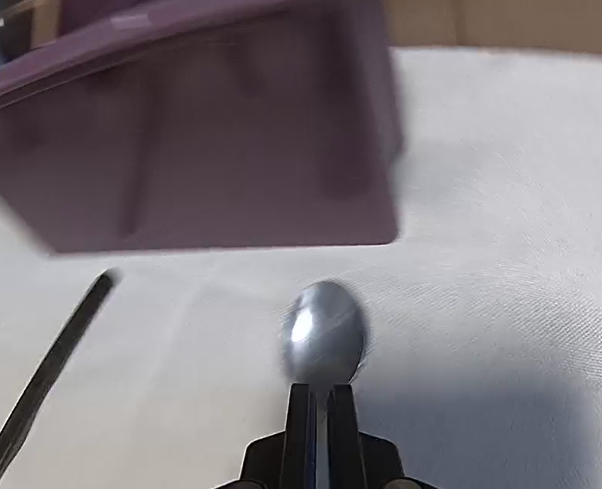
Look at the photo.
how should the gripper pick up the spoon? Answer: close the jaws gently but firmly on the handle so the smooth metal doesn't slip or twist.
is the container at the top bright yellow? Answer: no, it's a dull purple
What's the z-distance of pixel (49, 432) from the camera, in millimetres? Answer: About 153 millimetres.
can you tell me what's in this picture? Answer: a black gripper is at a shiny metal spoon on a white cloth, with a purple container above and a dark, thin object off to the left.
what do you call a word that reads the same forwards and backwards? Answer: it's called a palindrome, like 'level'.
